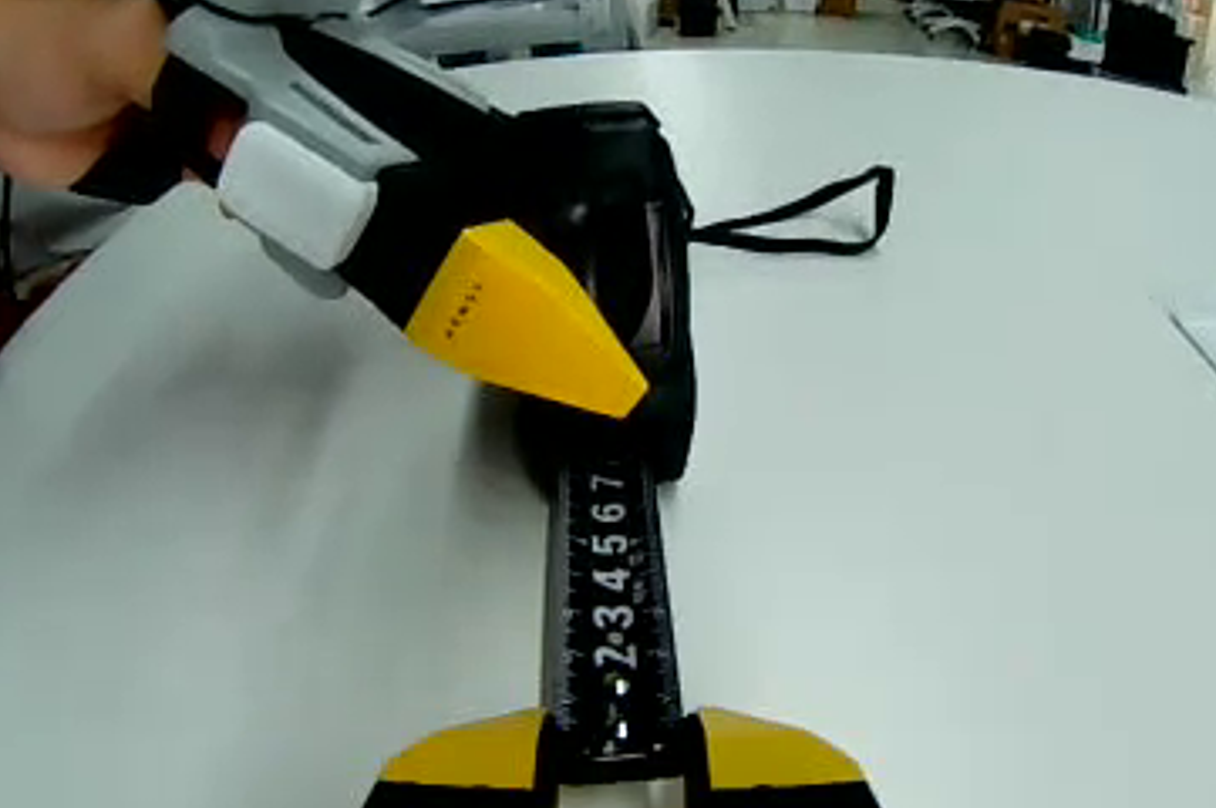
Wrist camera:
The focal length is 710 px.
(1) I'm about to grab the tape measure. How wide is it? (Unit: mm)
Solution: About 23 mm.
(2) distance camera the tape measure
(Unit: mm)
Solution: About 118 mm.
